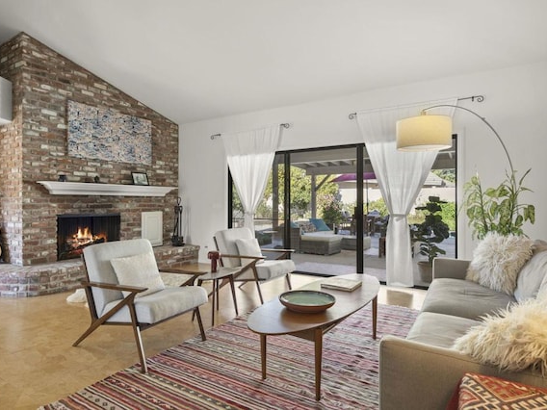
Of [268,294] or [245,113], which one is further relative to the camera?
[245,113]

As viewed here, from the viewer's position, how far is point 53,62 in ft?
16.0

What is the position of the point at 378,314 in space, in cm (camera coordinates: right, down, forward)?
(105, 109, 357)

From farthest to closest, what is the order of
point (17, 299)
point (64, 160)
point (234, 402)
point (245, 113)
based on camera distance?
1. point (245, 113)
2. point (64, 160)
3. point (17, 299)
4. point (234, 402)

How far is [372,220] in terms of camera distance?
5068mm

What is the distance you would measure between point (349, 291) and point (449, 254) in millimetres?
2456

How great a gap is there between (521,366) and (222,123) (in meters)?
5.68

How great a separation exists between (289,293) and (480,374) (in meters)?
1.44

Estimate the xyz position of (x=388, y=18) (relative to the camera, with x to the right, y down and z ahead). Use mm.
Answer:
(1124, -1825, 3499)

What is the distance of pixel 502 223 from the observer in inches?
145

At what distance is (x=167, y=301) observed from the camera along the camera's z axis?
2531mm

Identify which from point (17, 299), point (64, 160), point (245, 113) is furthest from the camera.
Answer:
point (245, 113)

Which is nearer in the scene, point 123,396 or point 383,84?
point 123,396

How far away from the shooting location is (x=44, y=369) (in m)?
2.38

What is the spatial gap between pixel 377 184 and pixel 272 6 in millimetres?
2648

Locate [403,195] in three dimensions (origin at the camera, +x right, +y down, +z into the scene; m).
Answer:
(1.68, -0.12, 4.65)

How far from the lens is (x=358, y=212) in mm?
5130

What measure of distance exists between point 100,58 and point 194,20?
1.86 metres

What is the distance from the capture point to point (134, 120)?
5.95 m

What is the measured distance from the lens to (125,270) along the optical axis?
2.73 m

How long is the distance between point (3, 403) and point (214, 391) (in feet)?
3.89

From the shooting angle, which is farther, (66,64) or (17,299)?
(66,64)

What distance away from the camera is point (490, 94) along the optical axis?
13.8 feet
